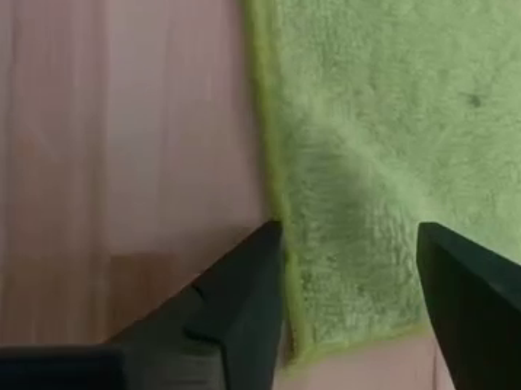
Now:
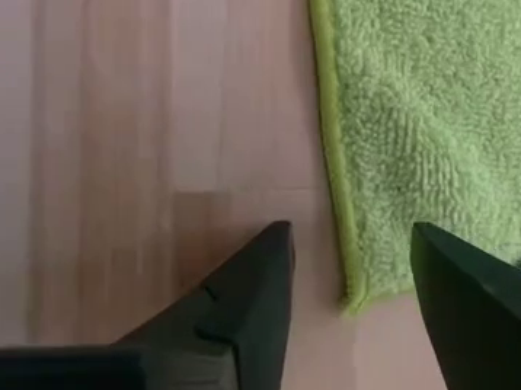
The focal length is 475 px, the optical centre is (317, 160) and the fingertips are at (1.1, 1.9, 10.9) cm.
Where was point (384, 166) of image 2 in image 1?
[332, 215]
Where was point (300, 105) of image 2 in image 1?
[245, 155]
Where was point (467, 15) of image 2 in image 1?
[410, 62]
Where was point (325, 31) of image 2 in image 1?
[267, 81]
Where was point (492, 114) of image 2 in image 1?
[437, 158]
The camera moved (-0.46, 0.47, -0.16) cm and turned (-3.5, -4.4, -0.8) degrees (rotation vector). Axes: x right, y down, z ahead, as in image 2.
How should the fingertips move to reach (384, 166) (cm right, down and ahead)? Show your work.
In image 1: (332, 215)
Lens distortion: small
Corrected for the turn = (332, 215) rotated by (3.5, 4.4, 0.8) degrees = (368, 186)
Parallax in y = 186 - 166 = 20 px
Pixels from centre = 186 - 160 = 26 px
Depth = (focal length * move down - pixels from centre * move ahead) / parallax = (475 * 0.47 - 26 * (-0.16)) / 20 = (223.25 - (-4.16)) / 20 = 227.41 / 20 = 11.4 cm
Right of the camera = (x - centre x) * depth / focal length = (384 - 317) * 11.4 / 475 = 1.6 cm
Down from the camera = (y - centre y) * depth / focal length = (166 - 160) * 11.4 / 475 = 0.1 cm
Offset = (right, down, depth) - fingertips = (1.6, 0.1, 11.4) - (1.1, 1.9, 10.9) = (0.5, -1.8, 0.5) cm
Would closing now pinch that exact spot? maybe
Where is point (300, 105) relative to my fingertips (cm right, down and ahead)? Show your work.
In image 1: (245, 155)
Lens distortion: small
Corrected for the turn = (245, 155) rotated by (3.5, 4.4, 0.8) degrees = (282, 125)
Parallax in y = 125 - 105 = 20 px
Pixels from centre = 125 - 160 = -35 px
Depth = (focal length * move down - pixels from centre * move ahead) / parallax = (475 * 0.47 - (-35) * (-0.16)) / 20 = (223.25 - 5.6) / 20 = 217.65 / 20 = 10.9 cm
Right of the camera = (x - centre x) * depth / focal length = (300 - 317) * 10.9 / 475 = -0.4 cm
Down from the camera = (y - centre y) * depth / focal length = (105 - 160) * 10.9 / 475 = -1.3 cm
Offset = (right, down, depth) - fingertips = (-0.4, -1.3, 10.9) - (1.1, 1.9, 10.9) = (-1.5, -3.2, 0.0) cm
Would closing now pinch that exact spot? no
